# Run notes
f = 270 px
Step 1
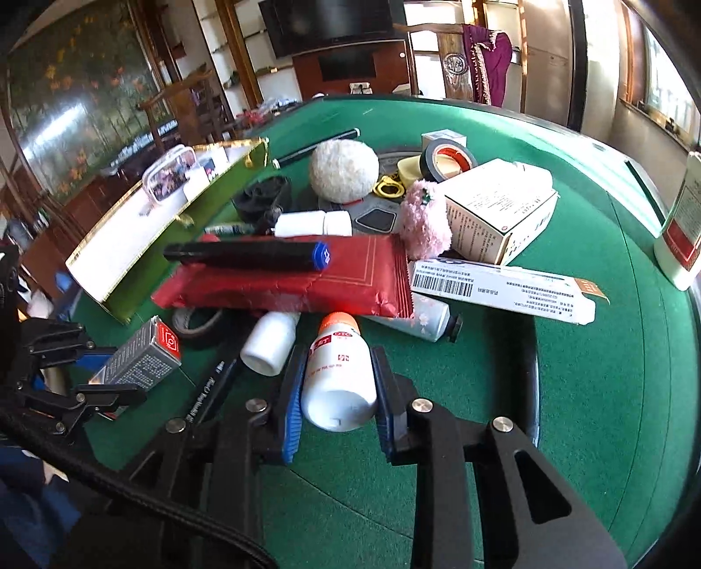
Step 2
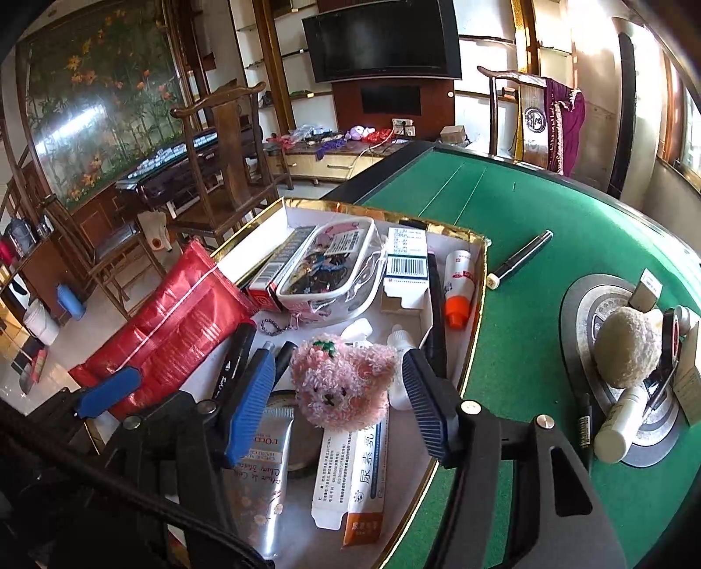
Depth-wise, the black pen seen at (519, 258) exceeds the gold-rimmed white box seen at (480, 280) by 4.6 cm.
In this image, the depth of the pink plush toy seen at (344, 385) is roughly 12.2 cm.
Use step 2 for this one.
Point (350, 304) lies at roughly 18.5 cm from the camera.
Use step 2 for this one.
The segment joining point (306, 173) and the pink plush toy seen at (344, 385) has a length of 232.4 cm.
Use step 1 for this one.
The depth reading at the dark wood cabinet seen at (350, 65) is 166.7 cm.
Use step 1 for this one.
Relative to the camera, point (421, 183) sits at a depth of 17.4 cm.
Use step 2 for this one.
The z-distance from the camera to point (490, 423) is 6.3 cm.
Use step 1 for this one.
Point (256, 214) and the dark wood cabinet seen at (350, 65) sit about 226.9 cm from each other.
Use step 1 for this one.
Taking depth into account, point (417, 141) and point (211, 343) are 36.4 cm apart.
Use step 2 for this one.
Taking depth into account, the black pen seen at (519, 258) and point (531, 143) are 91.5 cm apart.
